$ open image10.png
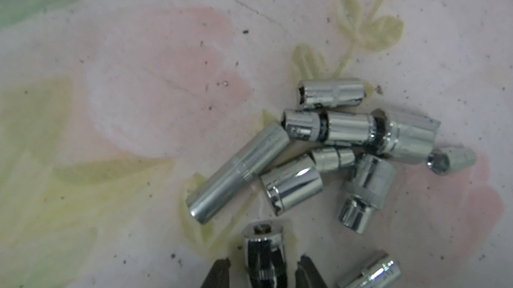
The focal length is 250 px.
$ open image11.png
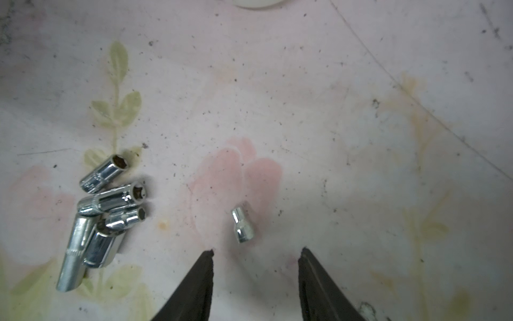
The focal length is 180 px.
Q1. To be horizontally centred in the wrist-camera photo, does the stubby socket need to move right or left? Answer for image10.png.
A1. Left.

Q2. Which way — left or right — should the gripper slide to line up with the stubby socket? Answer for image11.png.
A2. Left.

